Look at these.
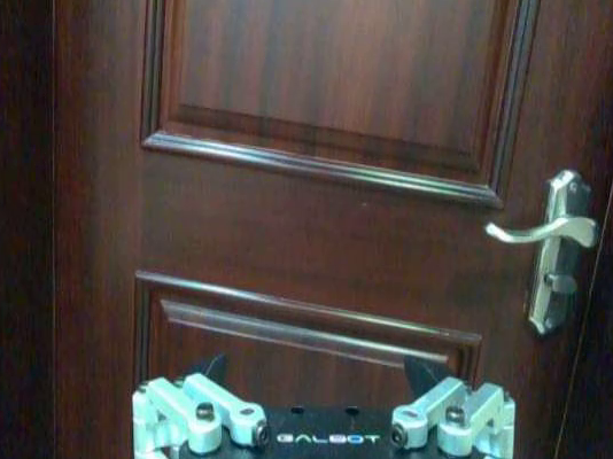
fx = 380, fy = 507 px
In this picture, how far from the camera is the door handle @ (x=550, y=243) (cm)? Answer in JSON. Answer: {"answer_cm": 44.7}
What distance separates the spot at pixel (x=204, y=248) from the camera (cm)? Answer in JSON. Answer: {"answer_cm": 48.9}
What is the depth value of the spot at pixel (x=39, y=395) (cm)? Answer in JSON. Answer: {"answer_cm": 49.8}
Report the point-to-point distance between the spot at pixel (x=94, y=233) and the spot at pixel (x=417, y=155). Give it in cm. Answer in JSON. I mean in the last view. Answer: {"answer_cm": 42.5}
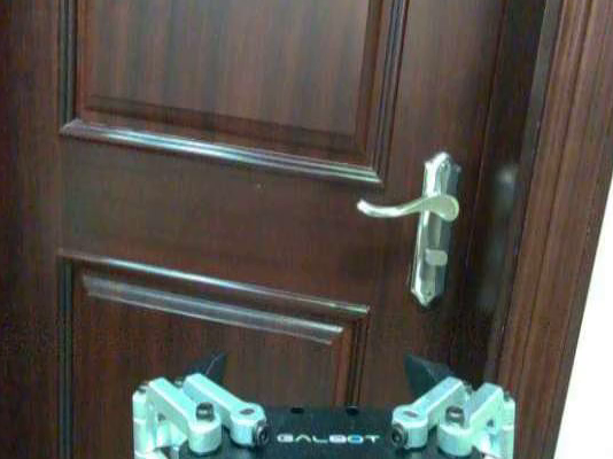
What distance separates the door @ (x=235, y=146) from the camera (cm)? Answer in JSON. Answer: {"answer_cm": 50.6}
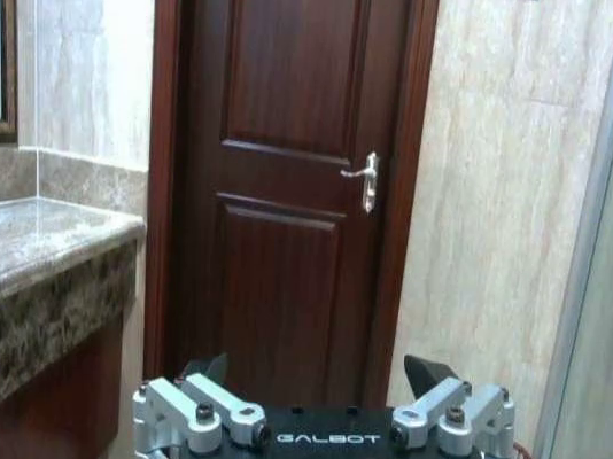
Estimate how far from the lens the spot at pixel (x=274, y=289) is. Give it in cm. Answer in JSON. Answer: {"answer_cm": 134.4}
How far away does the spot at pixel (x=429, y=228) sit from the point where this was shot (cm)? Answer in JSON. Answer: {"answer_cm": 118.4}
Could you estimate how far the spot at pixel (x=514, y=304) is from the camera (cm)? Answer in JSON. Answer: {"answer_cm": 119.2}
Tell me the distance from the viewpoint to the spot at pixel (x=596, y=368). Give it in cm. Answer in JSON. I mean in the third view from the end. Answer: {"answer_cm": 43.8}
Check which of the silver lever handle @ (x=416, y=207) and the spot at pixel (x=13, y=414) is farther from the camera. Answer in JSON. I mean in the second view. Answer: {"answer": "spot at pixel (x=13, y=414)"}
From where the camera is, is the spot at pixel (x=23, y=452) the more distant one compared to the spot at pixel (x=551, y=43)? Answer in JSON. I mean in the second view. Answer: {"answer": true}
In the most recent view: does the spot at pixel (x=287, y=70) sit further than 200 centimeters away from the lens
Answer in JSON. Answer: {"answer": false}
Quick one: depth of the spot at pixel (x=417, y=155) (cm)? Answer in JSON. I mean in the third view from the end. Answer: {"answer_cm": 46.0}
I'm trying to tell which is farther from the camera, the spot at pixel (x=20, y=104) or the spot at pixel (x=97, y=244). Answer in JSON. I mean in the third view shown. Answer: {"answer": "spot at pixel (x=20, y=104)"}
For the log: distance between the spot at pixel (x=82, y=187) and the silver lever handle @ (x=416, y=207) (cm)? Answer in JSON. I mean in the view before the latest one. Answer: {"answer_cm": 45.7}
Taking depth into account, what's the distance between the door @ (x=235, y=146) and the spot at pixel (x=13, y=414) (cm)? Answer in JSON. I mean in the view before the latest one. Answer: {"answer_cm": 48.7}
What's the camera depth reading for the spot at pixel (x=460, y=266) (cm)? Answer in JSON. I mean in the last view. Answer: {"answer_cm": 119.0}
